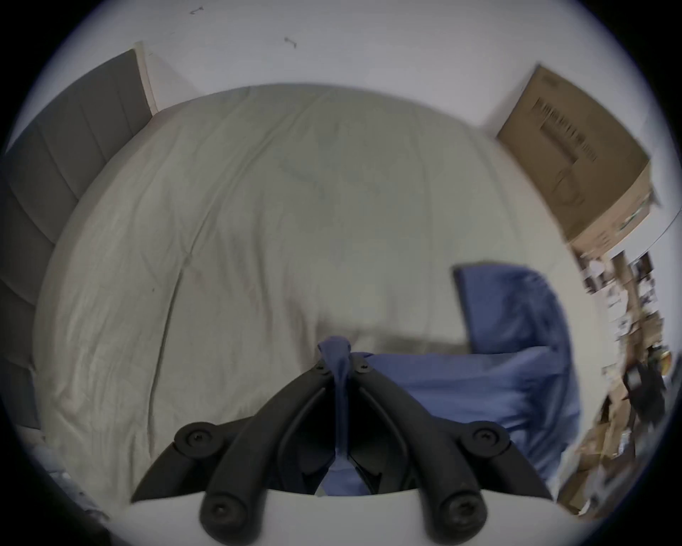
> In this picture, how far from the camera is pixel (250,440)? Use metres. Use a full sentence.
Looking through the camera, pixel (250,440) is about 0.043 meters away.
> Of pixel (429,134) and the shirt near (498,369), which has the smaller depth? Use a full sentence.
Of pixel (429,134) and the shirt near (498,369), the one in front from the camera's view is the shirt near (498,369).
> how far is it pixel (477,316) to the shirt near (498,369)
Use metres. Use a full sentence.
The vector from pixel (477,316) to the shirt near (498,369) has a length of 0.070 meters.
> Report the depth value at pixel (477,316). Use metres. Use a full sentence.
Measured from the camera, pixel (477,316) is 0.204 meters away.
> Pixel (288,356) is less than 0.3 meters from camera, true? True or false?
True.
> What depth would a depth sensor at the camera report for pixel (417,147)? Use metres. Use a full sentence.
The depth of pixel (417,147) is 0.342 meters.
